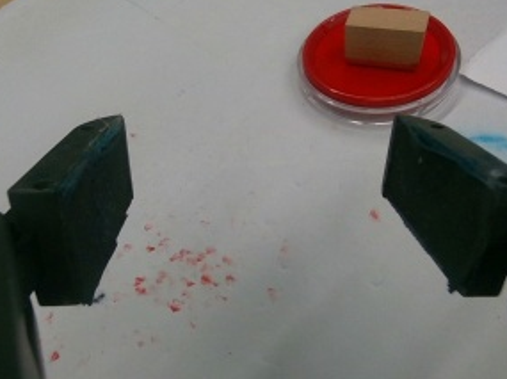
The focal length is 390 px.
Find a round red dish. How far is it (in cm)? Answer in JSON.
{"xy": [360, 86], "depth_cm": 18.7}
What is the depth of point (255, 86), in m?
0.222
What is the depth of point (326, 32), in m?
0.213
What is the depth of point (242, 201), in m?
0.180
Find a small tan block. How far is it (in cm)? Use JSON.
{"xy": [386, 31], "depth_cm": 17.7}
